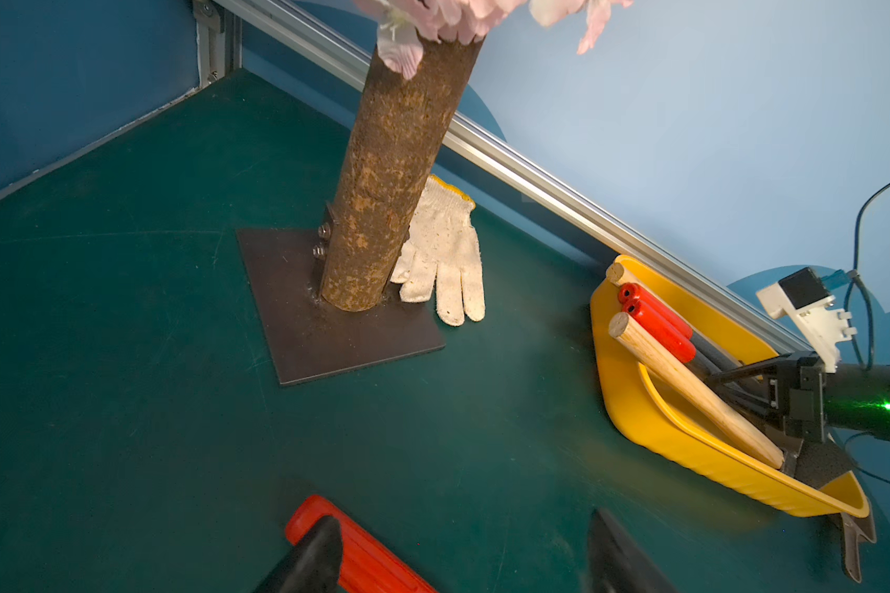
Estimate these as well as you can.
Compute the distance from the fingertips to the white work glove. I need it in centimeters. Round it. 32cm.
Given the gripper's current pointing direction, how far ahead of the fingertips is the dark base plate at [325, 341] (centimeters)? Round it. 17cm.
Is the gap between the fingertips and the brown trunk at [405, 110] smaller than 40cm? Reply YES or NO. YES.
Looking at the gripper, is the dark base plate off to its left or its right? Left.
